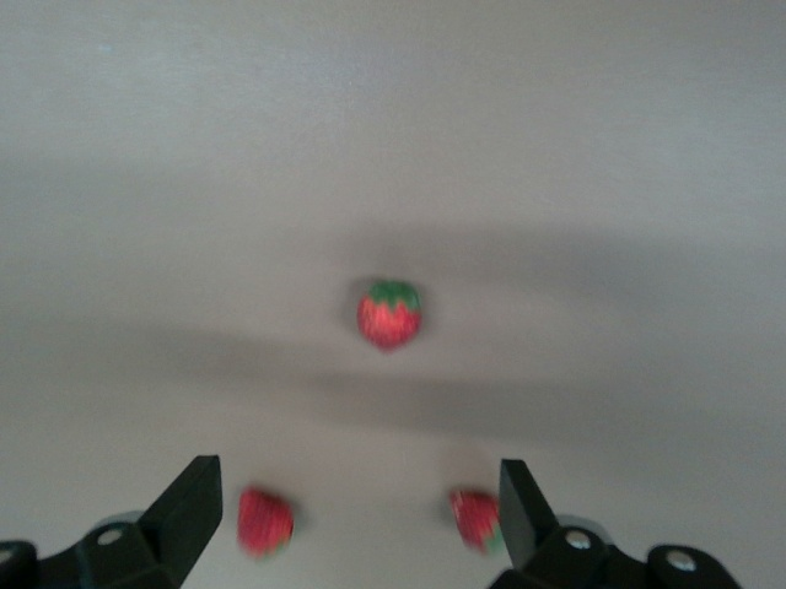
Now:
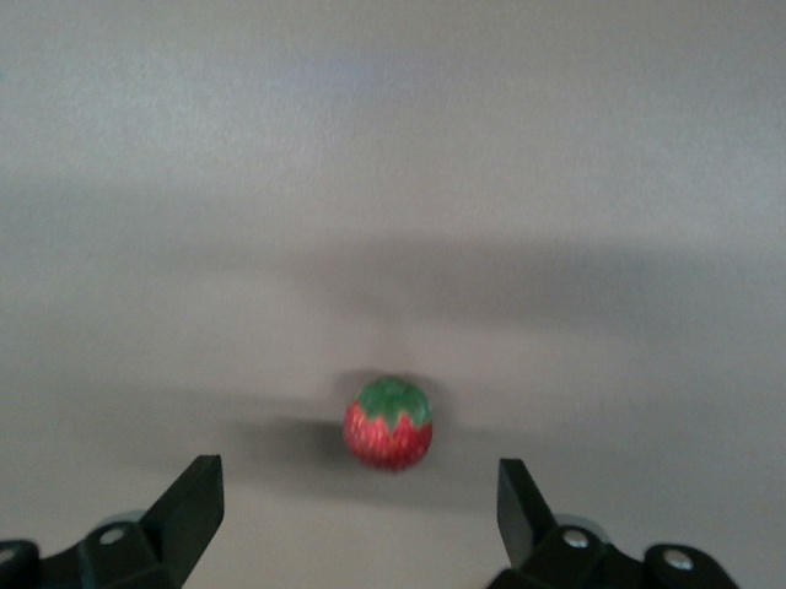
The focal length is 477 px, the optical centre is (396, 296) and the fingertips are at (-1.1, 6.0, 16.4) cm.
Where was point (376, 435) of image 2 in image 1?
[381, 316]
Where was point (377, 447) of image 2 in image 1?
[381, 325]
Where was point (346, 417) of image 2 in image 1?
[359, 308]
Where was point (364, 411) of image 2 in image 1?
[372, 299]
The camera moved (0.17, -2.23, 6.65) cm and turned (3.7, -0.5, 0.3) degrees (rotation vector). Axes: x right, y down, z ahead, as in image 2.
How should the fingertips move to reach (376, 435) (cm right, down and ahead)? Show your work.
In image 1: (381, 316)
Lens distortion: small
With the camera's turn undone = (381, 316) rotated by (-3.7, 0.5, -0.3) degrees = (385, 347)
Shift in y = 347 - 435 = -88 px
Pixels from centre = 347 - 296 = 51 px
Depth = (focal length * move down - pixels from centre * move ahead) / shift = (477 * (-2.23) - 51 * 6.65) / (-88) = (-1063.71 - 339.15) / (-88) = -1402.86 / (-88) = 15.9 cm
Right of the camera = (x - centre x) * depth / focal length = (376 - 396) * 15.9 / 477 = -0.7 cm
Down from the camera = (y - centre y) * depth / focal length = (435 - 296) * 15.9 / 477 = 4.6 cm
Offset = (right, down, depth) - fingertips = (-0.7, 4.6, 15.9) - (-1.1, 6.0, 16.4) = (0.4, -1.4, -0.5) cm
Between the fingers? maybe
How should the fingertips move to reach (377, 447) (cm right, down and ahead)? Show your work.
In image 1: (381, 325)
Lens distortion: small
With the camera's turn undone = (381, 325) rotated by (-3.7, 0.5, -0.3) degrees = (385, 356)
Shift in y = 356 - 447 = -91 px
Pixels from centre = 356 - 296 = 60 px
Depth = (focal length * move down - pixels from centre * move ahead) / shift = (477 * (-2.23) - 60 * 6.65) / (-91) = (-1063.71 - 399) / (-91) = -1462.71 / (-91) = 16.1 cm
Right of the camera = (x - centre x) * depth / focal length = (377 - 396) * 16.1 / 477 = -0.6 cm
Down from the camera = (y - centre y) * depth / focal length = (447 - 296) * 16.1 / 477 = 5.1 cm
Offset = (right, down, depth) - fingertips = (-0.6, 5.1, 16.1) - (-1.1, 6.0, 16.4) = (0.5, -0.9, -0.3) cm
Between the fingers? yes
